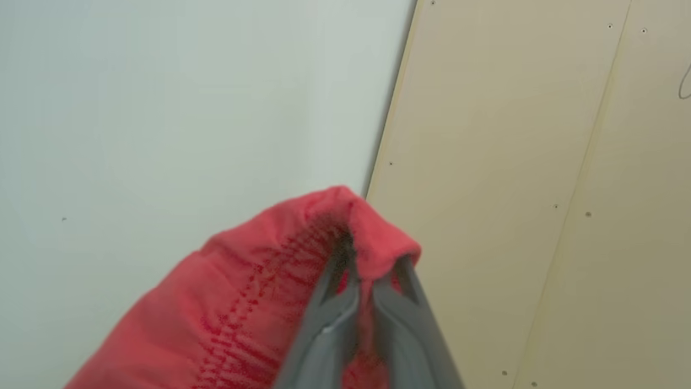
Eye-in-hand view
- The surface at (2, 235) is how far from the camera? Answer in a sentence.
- The camera is separated from the surface at (2, 235) by 489 millimetres.
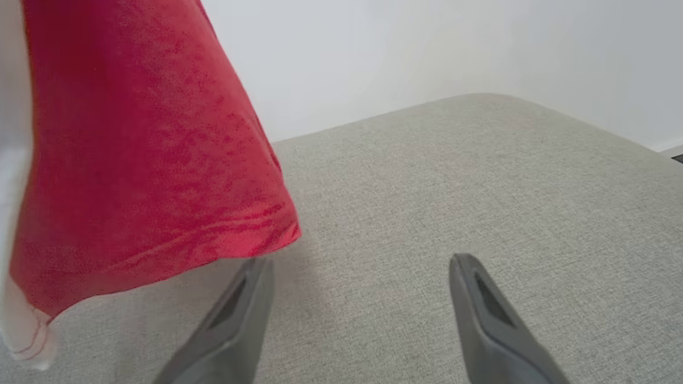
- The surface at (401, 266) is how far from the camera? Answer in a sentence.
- The camera is separated from the surface at (401, 266) by 273 millimetres.
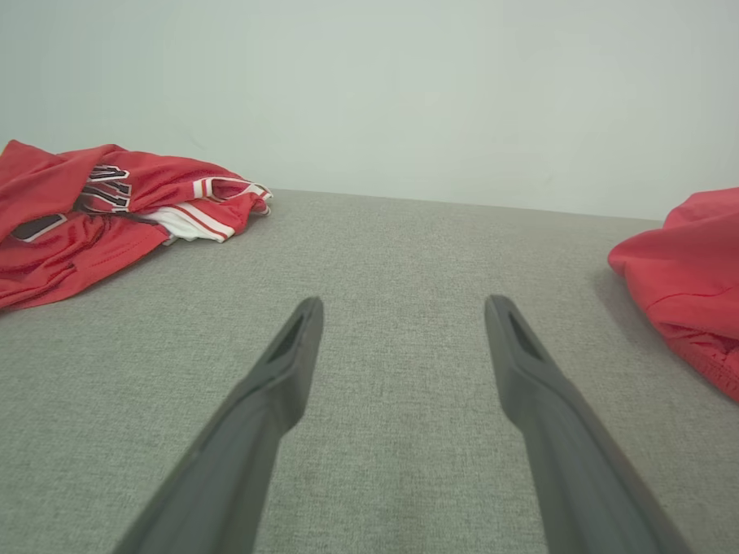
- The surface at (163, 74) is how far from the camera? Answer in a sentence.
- The camera is separated from the surface at (163, 74) by 633 millimetres.
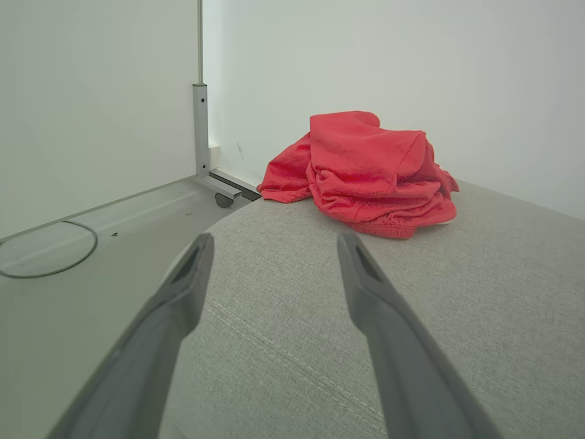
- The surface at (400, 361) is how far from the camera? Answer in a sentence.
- The camera is separated from the surface at (400, 361) by 64 millimetres.
